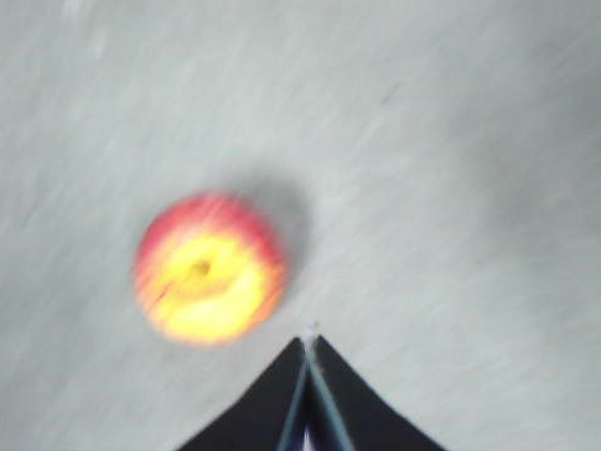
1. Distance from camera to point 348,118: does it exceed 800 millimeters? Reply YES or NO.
NO
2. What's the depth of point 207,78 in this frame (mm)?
364 millimeters.
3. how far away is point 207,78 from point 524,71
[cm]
Somewhere around 19.1 centimeters.
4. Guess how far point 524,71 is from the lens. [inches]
Looks like 12.1 inches.
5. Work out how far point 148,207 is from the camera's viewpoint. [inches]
Point 148,207 sits about 13.9 inches away.
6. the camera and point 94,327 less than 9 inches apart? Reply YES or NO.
NO
